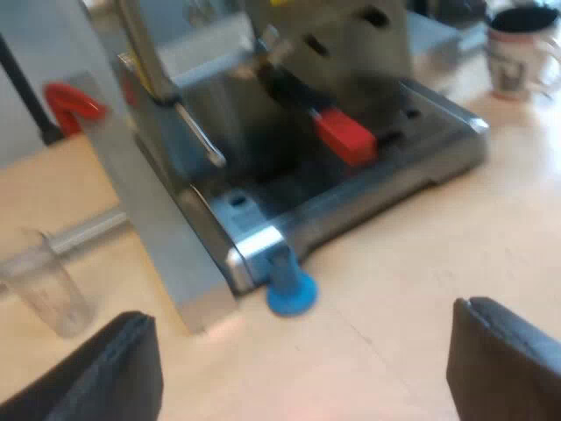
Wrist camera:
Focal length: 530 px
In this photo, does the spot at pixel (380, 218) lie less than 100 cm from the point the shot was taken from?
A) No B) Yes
B
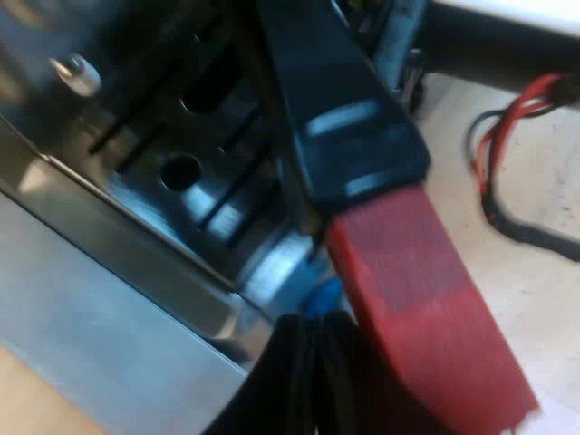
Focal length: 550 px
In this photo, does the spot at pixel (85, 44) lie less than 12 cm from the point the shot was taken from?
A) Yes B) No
B
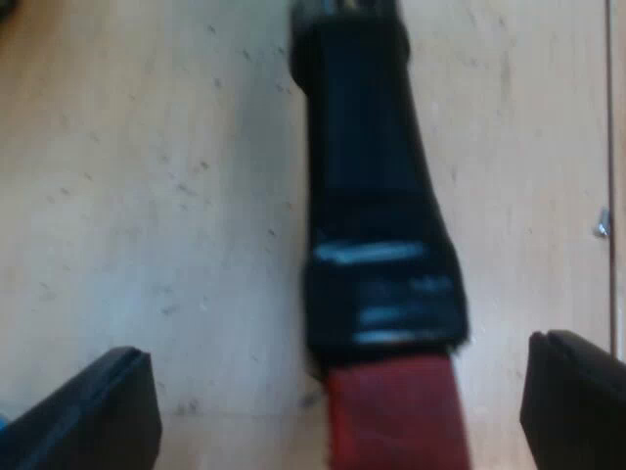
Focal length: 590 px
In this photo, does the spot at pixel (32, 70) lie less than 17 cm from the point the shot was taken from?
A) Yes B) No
B
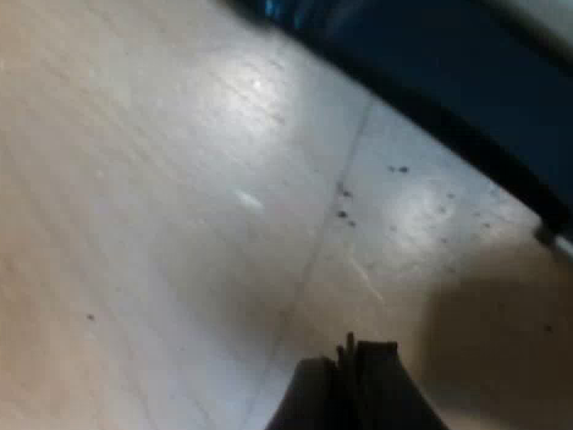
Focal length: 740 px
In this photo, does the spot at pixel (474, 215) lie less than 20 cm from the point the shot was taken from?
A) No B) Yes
B
